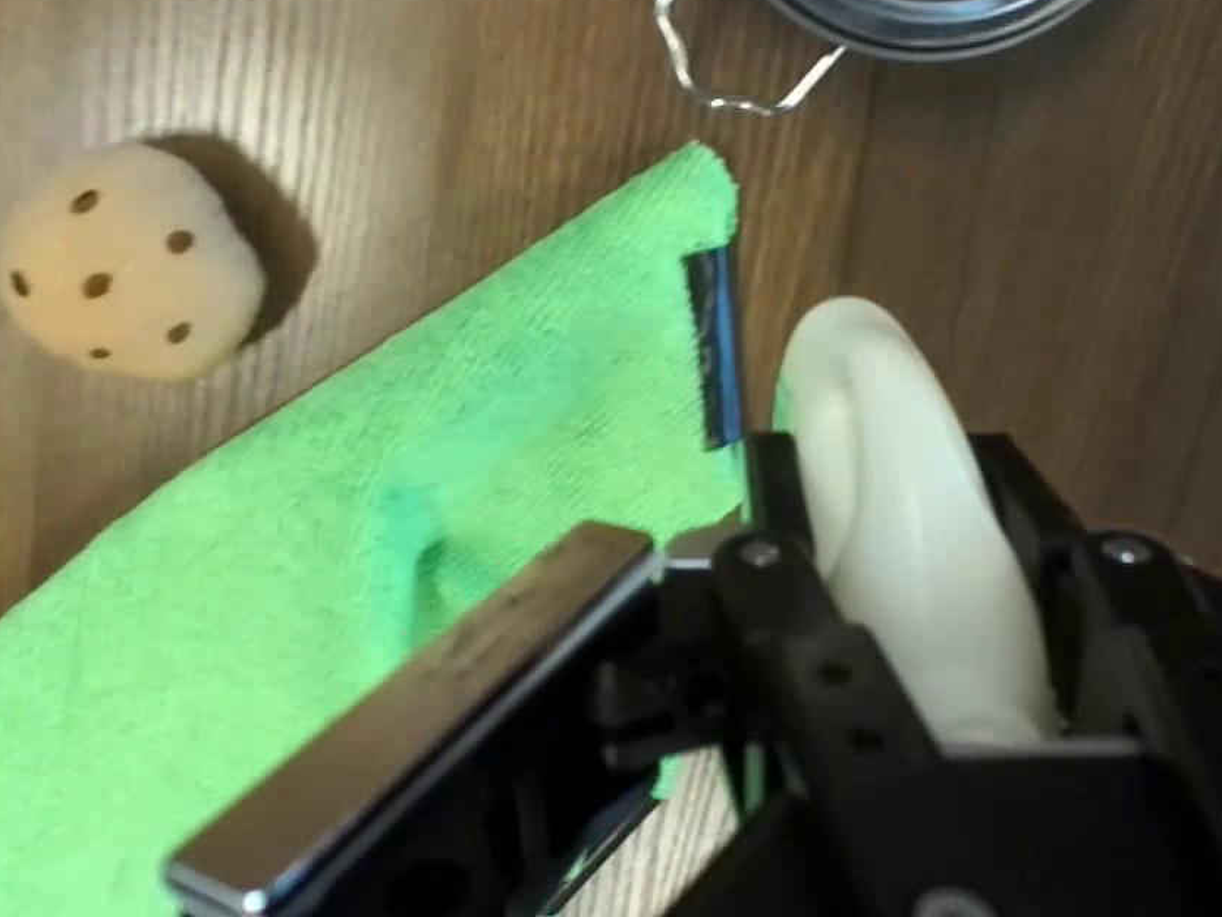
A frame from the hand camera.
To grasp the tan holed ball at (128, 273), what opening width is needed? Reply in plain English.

Measured across, the tan holed ball at (128, 273) comes to 4.7 cm.

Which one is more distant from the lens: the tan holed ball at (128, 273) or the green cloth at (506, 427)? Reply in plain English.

Of the tan holed ball at (128, 273) and the green cloth at (506, 427), the one sitting further away is the green cloth.

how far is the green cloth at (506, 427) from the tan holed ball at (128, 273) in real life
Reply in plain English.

The Euclidean distance from the tan holed ball at (128, 273) to the green cloth at (506, 427) measures 8.5 cm.

